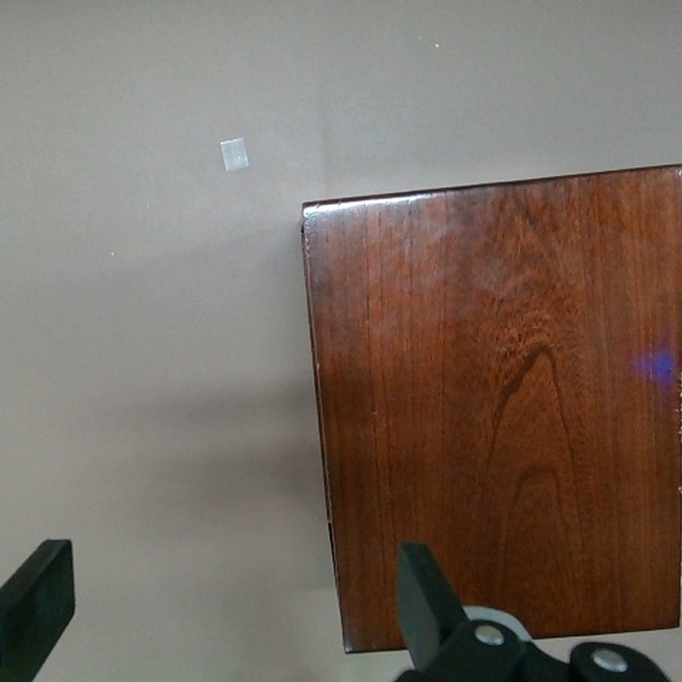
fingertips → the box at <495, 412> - 284 mm.
